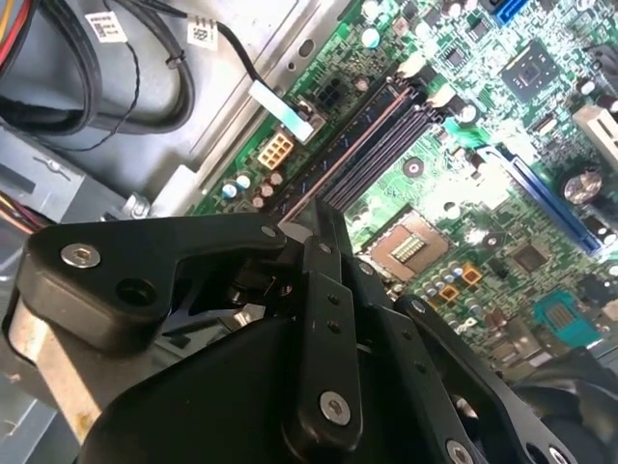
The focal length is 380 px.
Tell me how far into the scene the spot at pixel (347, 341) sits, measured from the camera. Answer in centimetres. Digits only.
7.9
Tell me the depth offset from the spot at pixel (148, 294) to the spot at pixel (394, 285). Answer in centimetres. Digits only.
18.5
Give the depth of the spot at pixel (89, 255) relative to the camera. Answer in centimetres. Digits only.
7.0
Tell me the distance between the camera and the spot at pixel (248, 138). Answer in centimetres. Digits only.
21.4
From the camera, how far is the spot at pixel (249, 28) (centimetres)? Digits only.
19.3
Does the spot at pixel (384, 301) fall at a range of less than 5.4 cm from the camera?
no
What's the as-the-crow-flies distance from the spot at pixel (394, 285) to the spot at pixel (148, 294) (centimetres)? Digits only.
20.6
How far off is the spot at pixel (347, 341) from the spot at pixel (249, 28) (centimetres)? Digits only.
17.4
